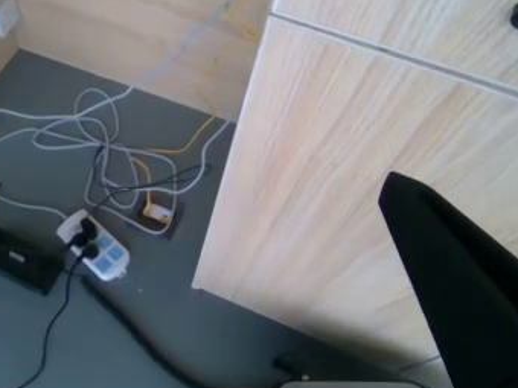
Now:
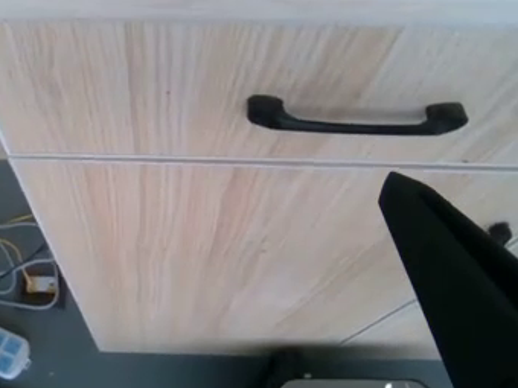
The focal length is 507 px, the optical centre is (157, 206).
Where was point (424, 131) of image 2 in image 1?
out of view
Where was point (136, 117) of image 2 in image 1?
out of view
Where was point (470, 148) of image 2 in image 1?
out of view
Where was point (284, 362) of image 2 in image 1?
[356, 365]
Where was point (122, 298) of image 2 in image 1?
[257, 219]
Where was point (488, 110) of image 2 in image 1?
out of view
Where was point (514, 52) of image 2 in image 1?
out of view
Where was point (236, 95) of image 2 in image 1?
out of view
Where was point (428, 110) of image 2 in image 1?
out of view
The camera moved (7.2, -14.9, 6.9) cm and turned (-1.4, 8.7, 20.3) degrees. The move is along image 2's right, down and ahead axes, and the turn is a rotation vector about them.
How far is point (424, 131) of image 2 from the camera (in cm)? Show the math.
In image 1: out of view, so can't triangulate
Depth ≈ 29.6 cm
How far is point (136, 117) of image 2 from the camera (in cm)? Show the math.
In image 1: out of view, so can't triangulate
Depth ≈ 31.2 cm
